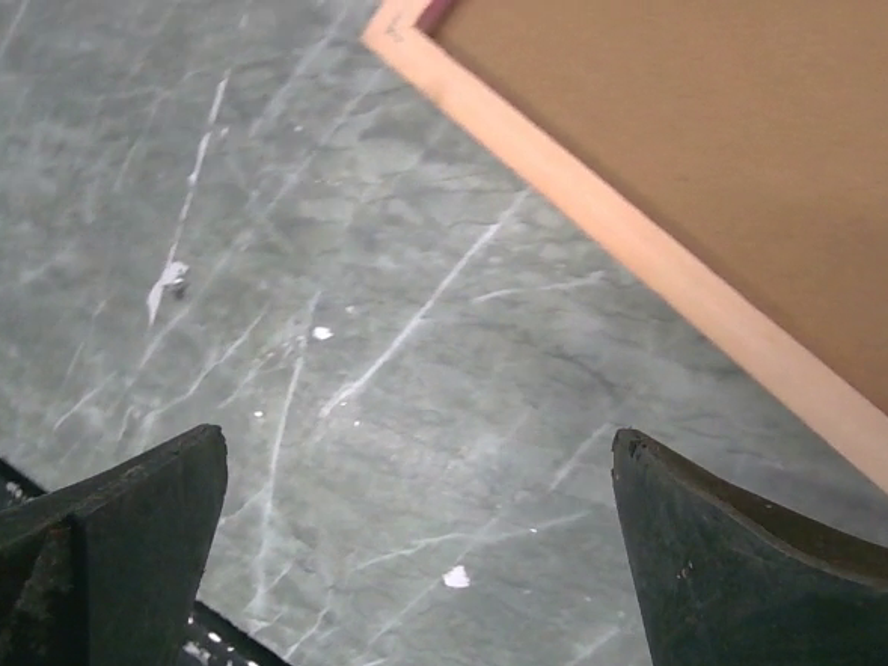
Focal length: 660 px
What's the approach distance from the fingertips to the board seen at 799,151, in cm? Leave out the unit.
8.9
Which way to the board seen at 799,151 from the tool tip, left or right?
right
